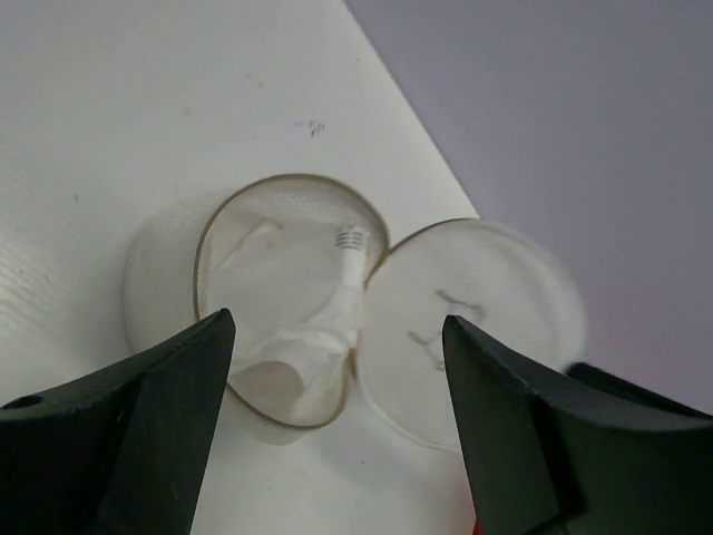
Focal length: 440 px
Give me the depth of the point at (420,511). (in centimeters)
49.3 centimeters
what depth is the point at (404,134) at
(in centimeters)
57.5 centimeters
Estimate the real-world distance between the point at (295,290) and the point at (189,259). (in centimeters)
13.7 centimeters
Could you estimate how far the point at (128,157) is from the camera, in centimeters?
31.9 centimeters
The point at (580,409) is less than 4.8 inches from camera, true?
yes
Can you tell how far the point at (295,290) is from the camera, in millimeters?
246 millimeters
